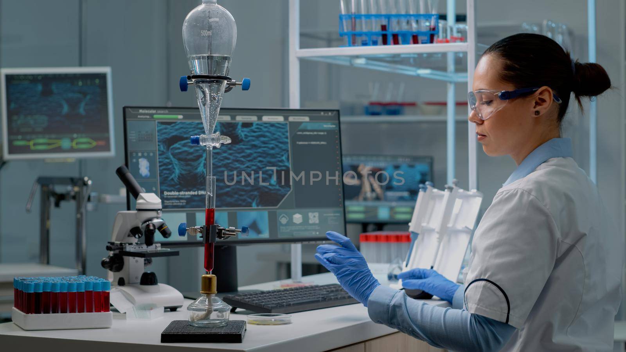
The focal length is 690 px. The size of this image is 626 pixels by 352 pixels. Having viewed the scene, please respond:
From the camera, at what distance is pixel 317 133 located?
2.04 meters

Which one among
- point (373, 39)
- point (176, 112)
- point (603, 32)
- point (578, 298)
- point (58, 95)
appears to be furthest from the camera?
point (603, 32)

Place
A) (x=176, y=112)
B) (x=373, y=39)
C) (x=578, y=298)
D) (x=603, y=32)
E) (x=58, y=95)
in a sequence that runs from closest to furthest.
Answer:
(x=578, y=298) < (x=176, y=112) < (x=373, y=39) < (x=58, y=95) < (x=603, y=32)

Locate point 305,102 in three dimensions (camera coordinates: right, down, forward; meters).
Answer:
(-0.05, -0.50, 4.65)

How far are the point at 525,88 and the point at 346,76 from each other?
3391 millimetres

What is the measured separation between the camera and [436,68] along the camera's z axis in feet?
8.45

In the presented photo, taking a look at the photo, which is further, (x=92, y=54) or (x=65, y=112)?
(x=92, y=54)

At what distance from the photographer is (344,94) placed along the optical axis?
4754 mm

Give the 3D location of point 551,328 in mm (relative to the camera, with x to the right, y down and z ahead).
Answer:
(448, 288, 1302)

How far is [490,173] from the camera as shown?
12.1ft

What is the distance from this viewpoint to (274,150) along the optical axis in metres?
1.99

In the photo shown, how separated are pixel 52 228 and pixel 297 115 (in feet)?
9.63

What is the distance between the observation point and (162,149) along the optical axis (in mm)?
1846

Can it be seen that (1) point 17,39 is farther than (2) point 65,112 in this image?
Yes

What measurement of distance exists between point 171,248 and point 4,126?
1.92 m

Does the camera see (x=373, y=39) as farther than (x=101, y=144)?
No

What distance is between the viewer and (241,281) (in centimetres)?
455

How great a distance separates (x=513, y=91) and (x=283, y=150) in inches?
30.4

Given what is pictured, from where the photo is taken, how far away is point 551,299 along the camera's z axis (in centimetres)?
131

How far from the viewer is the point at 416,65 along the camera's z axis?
2.49 metres

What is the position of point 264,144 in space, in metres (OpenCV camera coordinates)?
(-0.14, -0.09, 1.98)

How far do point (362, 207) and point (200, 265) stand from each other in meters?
1.10

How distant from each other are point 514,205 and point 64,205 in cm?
376
